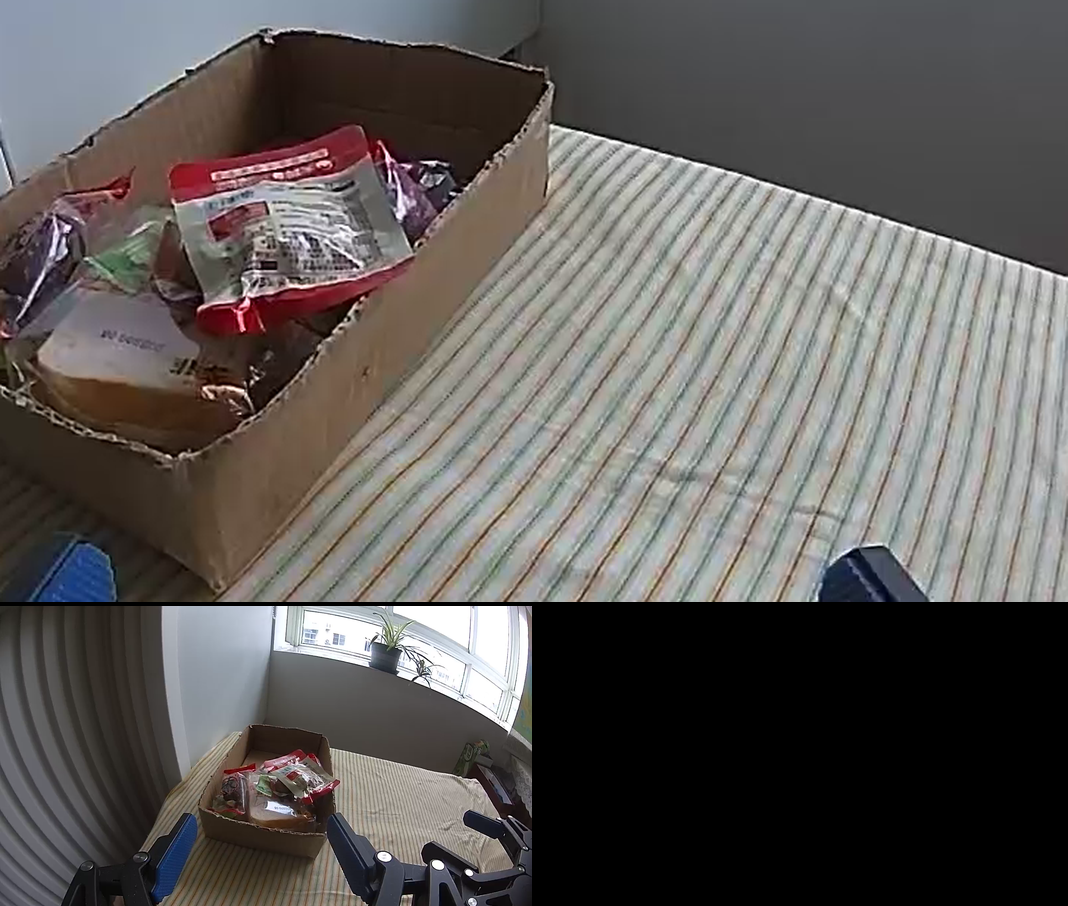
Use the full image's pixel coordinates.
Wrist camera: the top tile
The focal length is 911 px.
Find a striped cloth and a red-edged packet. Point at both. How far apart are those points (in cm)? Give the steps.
Striped cloth: at (748, 541), depth ≈ 27.4 cm
Red-edged packet: at (291, 232), depth ≈ 29.5 cm
Offset in the image plane ≈ 17.8 cm
Depth offset = 29.5 − 27.4 = 2.1 cm
Total distance = √(offset in the image plane² + depth offset²) = √(17.8² + 2.1²) = 17.9 cm
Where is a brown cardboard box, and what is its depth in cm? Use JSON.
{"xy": [235, 498], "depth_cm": 24.7}
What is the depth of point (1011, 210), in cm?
75.4
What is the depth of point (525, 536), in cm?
27.8
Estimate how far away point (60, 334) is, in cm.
28.8
